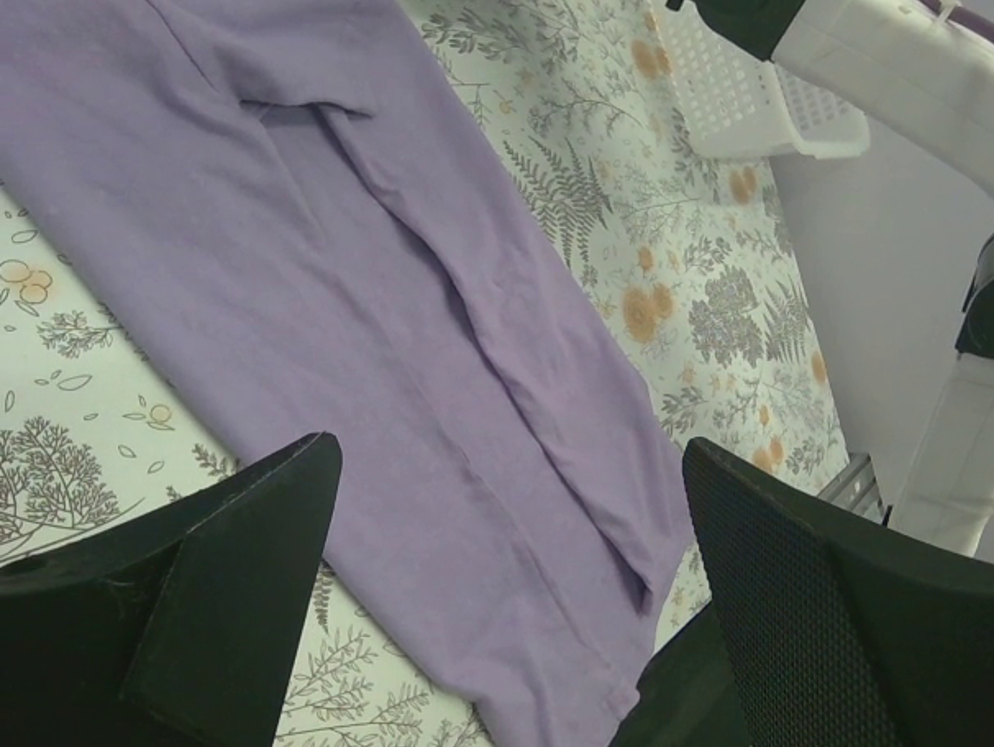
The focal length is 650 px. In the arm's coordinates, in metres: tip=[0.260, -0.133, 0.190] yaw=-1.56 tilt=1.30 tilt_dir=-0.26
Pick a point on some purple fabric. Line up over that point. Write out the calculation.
Purple fabric: at (250, 155)
Going straight down, the gripper lands at: (220, 502)
Offset right in the picture ~ -0.013 m, ignoring height (the point only appears right of the landing spot because of the viewpoint)
Offset up in the picture ~ 0.158 m
Picture right, in the arm's axes = (cos(yaw), sin(yaw)) = (cos(-1.56), sin(-1.56)) = (0.011, -1.000)
Picture up, in the arm's axes = (-sin(yaw), cos(yaw)) = (1.000, 0.011)
Move = offset right * picture right + offset up * picture up = -0.013 * (0.011, -1.000) + 0.158 * (1.000, 0.011) = (0.158, 0.015) m
Goal = tip + move = (0.260, -0.133) + (0.158, 0.015) = (0.418, -0.118) m
Length of the move = sqrt(0.158**2 + 0.015**2) = 0.159 m
Lined up already (within 0.02 m)? 0.159 >= 0.02, so no
